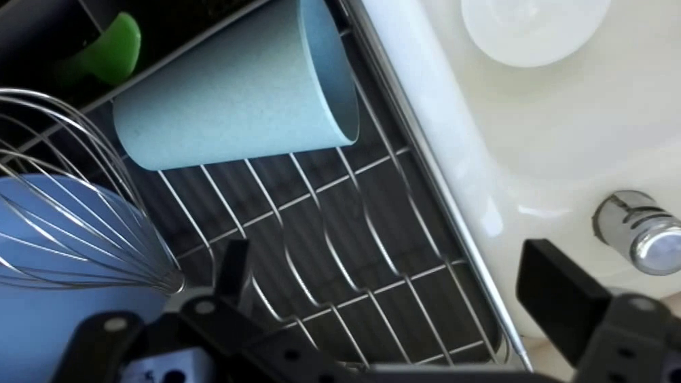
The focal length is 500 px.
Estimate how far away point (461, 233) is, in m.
0.34
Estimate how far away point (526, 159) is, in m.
0.37
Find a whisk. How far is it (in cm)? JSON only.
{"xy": [71, 238], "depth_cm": 35.0}
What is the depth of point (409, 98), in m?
0.35
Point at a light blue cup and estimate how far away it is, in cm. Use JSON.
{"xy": [252, 98], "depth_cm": 24.7}
